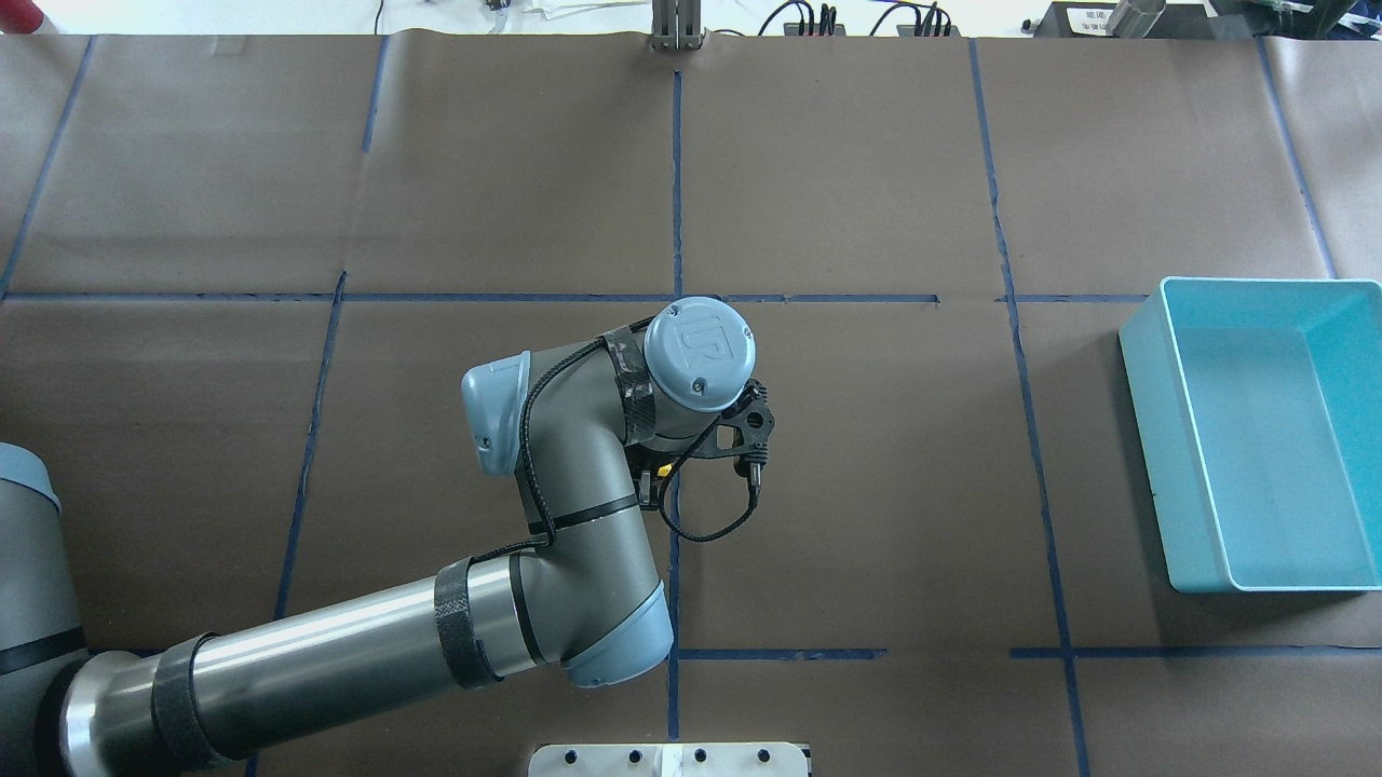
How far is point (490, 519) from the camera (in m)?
0.802
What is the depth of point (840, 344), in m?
0.884
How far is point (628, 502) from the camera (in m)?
0.498
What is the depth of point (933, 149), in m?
0.978
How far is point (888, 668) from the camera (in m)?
0.755
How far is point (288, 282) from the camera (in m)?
0.900
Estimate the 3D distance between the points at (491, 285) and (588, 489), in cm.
49.2
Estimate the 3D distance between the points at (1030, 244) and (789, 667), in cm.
58.4
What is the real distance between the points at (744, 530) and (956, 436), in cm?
26.1
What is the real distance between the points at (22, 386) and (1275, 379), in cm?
142.3
